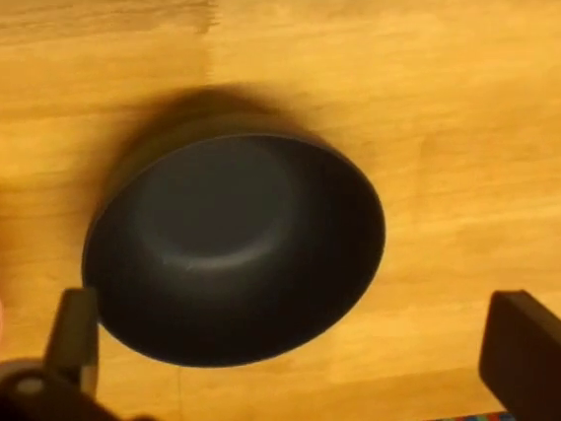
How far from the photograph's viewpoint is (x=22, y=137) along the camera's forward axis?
0.399 metres

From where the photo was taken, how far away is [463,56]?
0.444 meters

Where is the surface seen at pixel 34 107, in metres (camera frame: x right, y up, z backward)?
(-0.137, 0.058, -0.391)

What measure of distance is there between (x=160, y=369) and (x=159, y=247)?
4.87 inches

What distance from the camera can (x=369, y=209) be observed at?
0.418 metres

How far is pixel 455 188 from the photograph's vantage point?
50.5 centimetres

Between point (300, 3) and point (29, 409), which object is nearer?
point (29, 409)

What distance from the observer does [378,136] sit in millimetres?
463

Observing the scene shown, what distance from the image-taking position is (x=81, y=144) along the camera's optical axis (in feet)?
1.352

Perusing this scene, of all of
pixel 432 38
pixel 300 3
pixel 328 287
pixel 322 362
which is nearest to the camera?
pixel 300 3

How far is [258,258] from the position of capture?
1.601ft

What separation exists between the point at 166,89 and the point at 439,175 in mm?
193

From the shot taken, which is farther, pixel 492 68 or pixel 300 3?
pixel 492 68

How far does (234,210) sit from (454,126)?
144mm

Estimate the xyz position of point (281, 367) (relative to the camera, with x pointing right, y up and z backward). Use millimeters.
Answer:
(0, -124, -576)

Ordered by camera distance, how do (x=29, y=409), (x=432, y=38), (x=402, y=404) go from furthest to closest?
(x=402, y=404) > (x=432, y=38) > (x=29, y=409)

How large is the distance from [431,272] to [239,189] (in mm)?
172

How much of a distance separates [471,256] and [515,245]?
0.102ft

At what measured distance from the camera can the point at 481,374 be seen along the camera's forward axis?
0.172m

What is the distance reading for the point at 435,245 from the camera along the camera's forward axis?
0.532 m

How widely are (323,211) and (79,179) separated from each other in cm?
15.1

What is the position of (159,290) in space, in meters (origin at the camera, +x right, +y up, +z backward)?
(-0.080, -0.053, -0.469)

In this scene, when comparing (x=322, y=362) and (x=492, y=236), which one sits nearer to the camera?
(x=492, y=236)
